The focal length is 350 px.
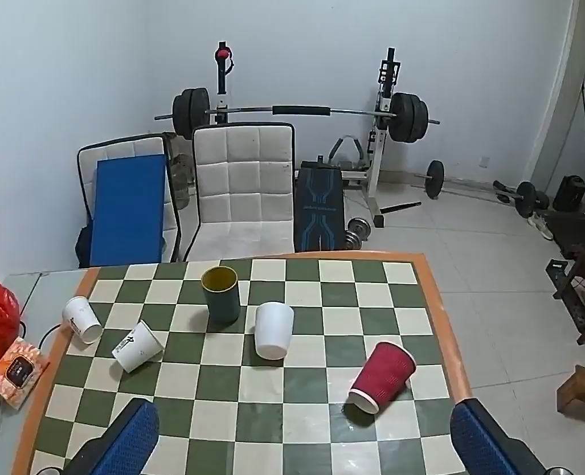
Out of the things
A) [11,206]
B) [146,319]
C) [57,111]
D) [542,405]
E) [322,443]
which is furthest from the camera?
[542,405]

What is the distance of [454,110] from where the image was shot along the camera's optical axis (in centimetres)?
228.1

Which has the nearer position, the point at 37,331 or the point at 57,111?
the point at 37,331

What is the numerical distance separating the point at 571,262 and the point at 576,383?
134.4cm

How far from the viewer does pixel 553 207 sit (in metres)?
2.660

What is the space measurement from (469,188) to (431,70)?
1084mm

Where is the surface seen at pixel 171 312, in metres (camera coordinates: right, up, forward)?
(-0.261, -0.153, 0.709)

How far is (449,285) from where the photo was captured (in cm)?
180.6

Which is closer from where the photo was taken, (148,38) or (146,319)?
(146,319)

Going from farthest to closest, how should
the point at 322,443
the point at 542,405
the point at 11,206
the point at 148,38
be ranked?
the point at 148,38, the point at 542,405, the point at 11,206, the point at 322,443

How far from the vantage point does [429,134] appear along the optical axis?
7.931 ft

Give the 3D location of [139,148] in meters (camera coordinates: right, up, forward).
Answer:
(-0.593, 0.368, 1.259)

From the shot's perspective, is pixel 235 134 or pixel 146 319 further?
pixel 235 134

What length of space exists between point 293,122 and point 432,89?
100.7 cm

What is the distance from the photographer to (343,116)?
7.553ft

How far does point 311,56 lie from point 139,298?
1.892 m

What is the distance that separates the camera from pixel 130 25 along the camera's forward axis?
1548mm

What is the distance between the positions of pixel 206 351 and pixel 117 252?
76.0 cm

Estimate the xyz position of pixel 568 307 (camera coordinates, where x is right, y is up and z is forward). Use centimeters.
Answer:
(173.7, -35.3, 168.6)

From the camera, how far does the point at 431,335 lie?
671mm

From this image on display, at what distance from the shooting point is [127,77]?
5.371 ft

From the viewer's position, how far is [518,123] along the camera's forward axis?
91.33 inches

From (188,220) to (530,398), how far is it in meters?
2.211
